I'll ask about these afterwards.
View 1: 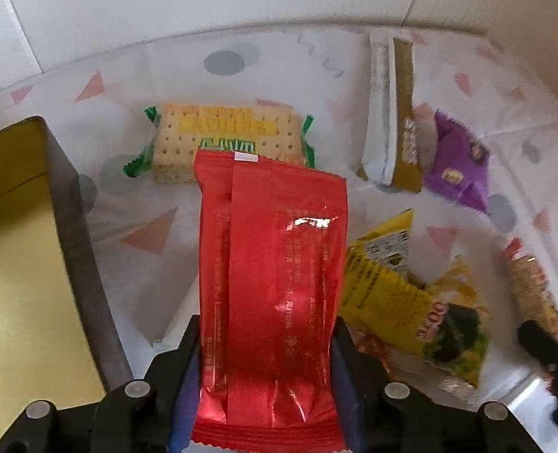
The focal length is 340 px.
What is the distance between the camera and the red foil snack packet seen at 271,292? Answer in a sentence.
In this image, the depth of the red foil snack packet seen at 271,292 is roughly 10.3 cm.
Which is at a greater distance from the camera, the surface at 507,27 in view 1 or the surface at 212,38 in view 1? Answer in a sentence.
Ranking the surface at 507,27 in view 1 and the surface at 212,38 in view 1 by depth, the farther comes out as the surface at 507,27 in view 1.
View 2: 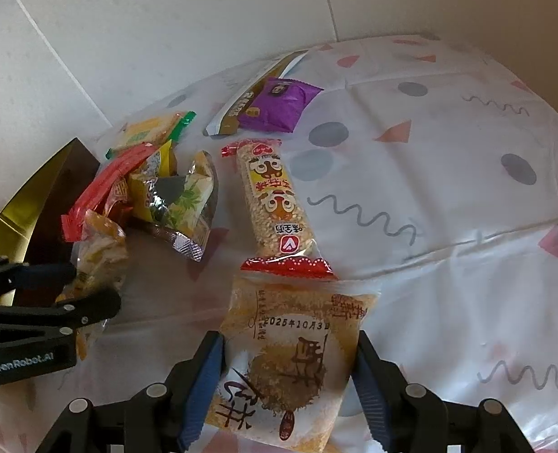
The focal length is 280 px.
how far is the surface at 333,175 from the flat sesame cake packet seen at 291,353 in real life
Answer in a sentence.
The real-world distance between the flat sesame cake packet seen at 291,353 and the surface at 333,175 is approximately 11.8 cm.
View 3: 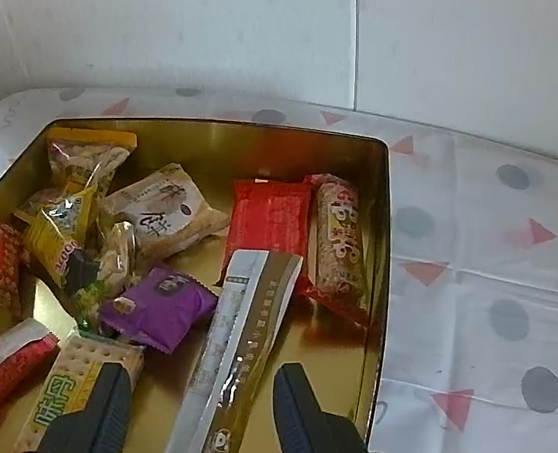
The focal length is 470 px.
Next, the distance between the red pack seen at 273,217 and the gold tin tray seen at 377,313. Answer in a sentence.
A straight line from the red pack seen at 273,217 to the gold tin tray seen at 377,313 would be 11.0 cm long.
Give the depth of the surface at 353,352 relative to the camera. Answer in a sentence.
The camera is separated from the surface at 353,352 by 27.5 cm.
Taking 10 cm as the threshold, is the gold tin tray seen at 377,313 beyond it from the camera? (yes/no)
yes
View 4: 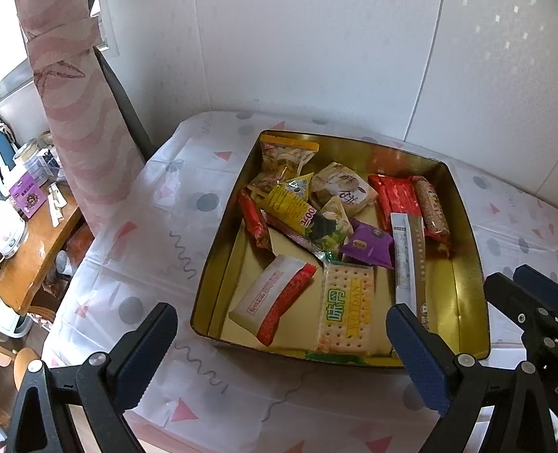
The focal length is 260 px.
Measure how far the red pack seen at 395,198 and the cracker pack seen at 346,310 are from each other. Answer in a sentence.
The distance from the red pack seen at 395,198 to the cracker pack seen at 346,310 is 17.9 cm.
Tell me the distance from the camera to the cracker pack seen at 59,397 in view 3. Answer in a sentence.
The distance between the lens and the cracker pack seen at 59,397 in view 3 is 21.9 cm.
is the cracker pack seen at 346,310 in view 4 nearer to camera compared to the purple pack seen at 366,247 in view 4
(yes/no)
yes
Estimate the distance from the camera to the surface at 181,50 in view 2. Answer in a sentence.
The camera is separated from the surface at 181,50 in view 2 by 32.8 cm.
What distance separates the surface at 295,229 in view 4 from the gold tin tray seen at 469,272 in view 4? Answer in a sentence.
The surface at 295,229 in view 4 and the gold tin tray seen at 469,272 in view 4 are 20.8 cm apart.
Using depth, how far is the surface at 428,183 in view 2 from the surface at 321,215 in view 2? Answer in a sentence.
The estimated distance from the surface at 321,215 in view 2 to the surface at 428,183 in view 2 is 7.1 cm.
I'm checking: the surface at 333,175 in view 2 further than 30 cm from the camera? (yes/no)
no
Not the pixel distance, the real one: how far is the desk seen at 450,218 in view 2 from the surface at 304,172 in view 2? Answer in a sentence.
Between the desk seen at 450,218 in view 2 and the surface at 304,172 in view 2, the distance is 9.8 cm.
